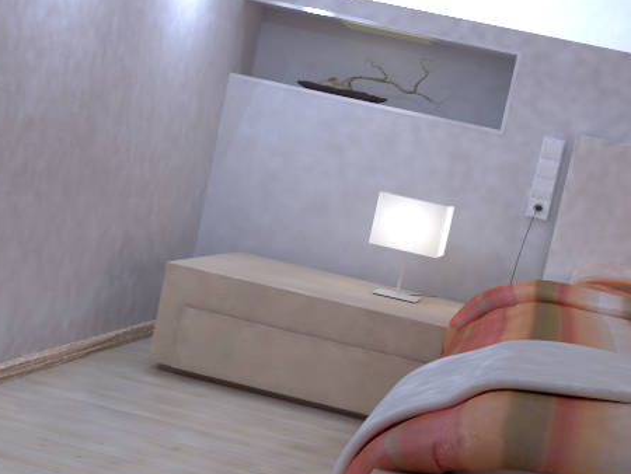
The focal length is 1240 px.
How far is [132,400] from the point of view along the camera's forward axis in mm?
3285

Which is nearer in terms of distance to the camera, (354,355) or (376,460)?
(376,460)

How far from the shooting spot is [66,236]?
11.3ft

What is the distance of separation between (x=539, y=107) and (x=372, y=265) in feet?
2.71

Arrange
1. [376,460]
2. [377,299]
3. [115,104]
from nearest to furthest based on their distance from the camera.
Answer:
1. [376,460]
2. [115,104]
3. [377,299]

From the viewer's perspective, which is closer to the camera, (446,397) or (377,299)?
(446,397)

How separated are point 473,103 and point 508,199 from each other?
0.50 metres

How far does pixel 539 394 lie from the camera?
5.42ft

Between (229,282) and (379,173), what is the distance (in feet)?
3.43

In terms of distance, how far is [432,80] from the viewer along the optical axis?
4801 millimetres

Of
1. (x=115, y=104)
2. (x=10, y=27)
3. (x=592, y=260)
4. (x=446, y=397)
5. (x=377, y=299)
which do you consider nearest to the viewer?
(x=446, y=397)

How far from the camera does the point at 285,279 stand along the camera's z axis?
3929mm

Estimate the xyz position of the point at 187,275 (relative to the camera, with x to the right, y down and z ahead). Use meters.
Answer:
(-0.38, 0.12, 3.72)

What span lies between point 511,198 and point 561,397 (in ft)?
9.37

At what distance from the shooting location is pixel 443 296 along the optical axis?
178 inches

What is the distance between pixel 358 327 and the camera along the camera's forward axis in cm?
363

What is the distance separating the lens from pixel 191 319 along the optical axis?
371 cm

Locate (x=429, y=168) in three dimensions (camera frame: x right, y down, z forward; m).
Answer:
(0.41, -0.24, 4.51)

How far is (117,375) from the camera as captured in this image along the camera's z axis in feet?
11.7

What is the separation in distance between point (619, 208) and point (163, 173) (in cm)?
156

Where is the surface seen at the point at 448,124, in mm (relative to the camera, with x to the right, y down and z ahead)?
(478, -404, 4496)

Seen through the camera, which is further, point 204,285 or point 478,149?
point 478,149

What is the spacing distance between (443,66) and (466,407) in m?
3.30
